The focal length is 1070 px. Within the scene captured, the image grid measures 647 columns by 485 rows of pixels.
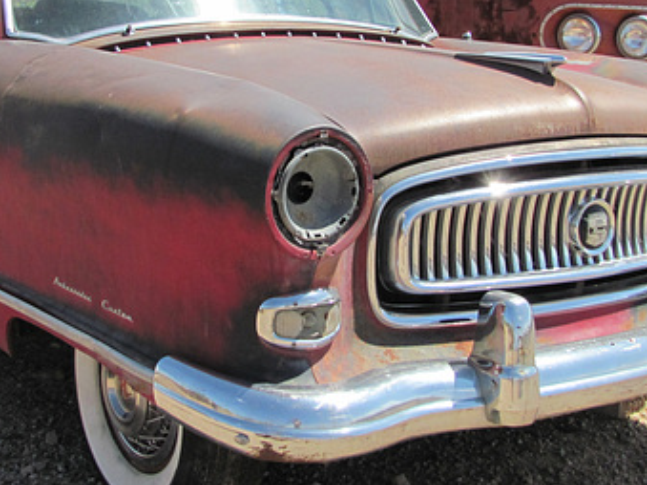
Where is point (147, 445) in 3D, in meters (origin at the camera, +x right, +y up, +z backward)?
(-0.47, -0.54, -2.87)

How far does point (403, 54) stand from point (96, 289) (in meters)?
1.24

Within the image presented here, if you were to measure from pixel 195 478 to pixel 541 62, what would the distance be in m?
1.43

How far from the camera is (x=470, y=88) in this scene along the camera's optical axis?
2.72 metres

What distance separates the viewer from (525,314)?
2.39 metres

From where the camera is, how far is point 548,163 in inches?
102

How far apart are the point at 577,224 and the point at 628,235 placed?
0.24 m

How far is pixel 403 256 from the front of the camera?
7.86ft

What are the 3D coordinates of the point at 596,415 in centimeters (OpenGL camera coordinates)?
(92, -58, -367)

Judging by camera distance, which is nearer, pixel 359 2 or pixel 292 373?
pixel 292 373

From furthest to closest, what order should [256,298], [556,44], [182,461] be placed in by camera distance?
[556,44] > [182,461] > [256,298]

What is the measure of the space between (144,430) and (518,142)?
1224mm

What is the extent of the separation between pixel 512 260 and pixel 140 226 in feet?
2.94

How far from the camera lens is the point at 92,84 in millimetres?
2646

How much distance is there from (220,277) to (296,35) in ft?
4.72

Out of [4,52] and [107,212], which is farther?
[4,52]

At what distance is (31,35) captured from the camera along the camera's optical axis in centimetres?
322

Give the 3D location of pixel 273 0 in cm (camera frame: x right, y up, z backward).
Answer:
(-17, 81, -354)

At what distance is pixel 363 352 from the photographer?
2390 millimetres

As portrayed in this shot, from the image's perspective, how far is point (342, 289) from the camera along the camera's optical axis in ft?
7.70

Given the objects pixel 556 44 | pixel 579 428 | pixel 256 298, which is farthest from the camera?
pixel 556 44

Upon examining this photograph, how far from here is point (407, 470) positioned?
10.6 ft

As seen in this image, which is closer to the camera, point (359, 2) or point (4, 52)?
point (4, 52)
